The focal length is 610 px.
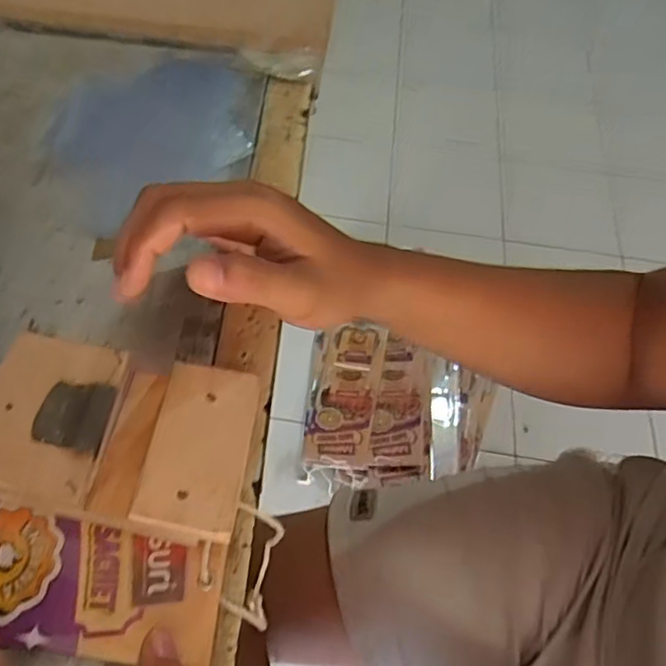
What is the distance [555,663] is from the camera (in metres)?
0.46

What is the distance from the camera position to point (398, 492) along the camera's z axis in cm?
58.0

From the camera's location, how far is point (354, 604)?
48.0cm

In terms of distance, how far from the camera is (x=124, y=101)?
430 millimetres

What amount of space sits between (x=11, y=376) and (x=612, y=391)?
0.41 m

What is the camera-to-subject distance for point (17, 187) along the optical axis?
385 millimetres

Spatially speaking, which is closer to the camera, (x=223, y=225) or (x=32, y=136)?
(x=223, y=225)

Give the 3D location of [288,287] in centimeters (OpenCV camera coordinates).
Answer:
(-2.5, -2.1, 29.3)

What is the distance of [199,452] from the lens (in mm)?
269

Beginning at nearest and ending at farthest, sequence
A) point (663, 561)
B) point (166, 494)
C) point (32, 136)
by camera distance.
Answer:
1. point (166, 494)
2. point (32, 136)
3. point (663, 561)

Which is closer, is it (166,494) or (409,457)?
(166,494)

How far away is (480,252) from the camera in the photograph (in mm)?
1699

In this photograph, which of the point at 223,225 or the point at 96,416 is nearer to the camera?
the point at 96,416

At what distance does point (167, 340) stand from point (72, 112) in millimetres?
198

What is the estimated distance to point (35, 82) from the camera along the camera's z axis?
43.2cm

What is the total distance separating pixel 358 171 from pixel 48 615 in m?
1.90

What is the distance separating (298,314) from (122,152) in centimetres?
19.7

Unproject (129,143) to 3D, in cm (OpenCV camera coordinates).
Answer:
(-14.4, -12.9, 41.1)

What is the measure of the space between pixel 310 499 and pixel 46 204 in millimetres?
961

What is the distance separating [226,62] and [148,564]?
1.244ft

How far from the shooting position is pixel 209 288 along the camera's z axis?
0.27m

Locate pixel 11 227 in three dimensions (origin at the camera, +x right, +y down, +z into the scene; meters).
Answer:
(-0.209, -0.066, 0.368)

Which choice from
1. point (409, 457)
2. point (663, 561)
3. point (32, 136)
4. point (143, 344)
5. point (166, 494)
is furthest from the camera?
point (409, 457)
